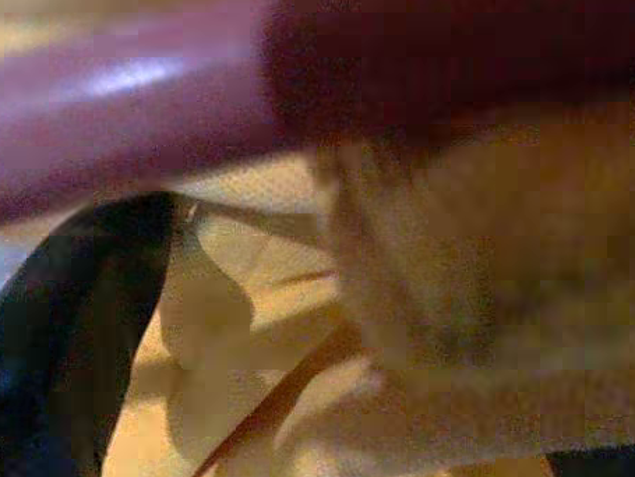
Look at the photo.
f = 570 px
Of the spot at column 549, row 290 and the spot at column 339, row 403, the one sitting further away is the spot at column 339, row 403.
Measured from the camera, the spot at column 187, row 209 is 9.2cm away.
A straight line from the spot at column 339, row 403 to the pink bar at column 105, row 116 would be 5.6cm long.
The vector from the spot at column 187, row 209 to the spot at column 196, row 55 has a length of 4.1cm.
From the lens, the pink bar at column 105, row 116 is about 5.5cm away.
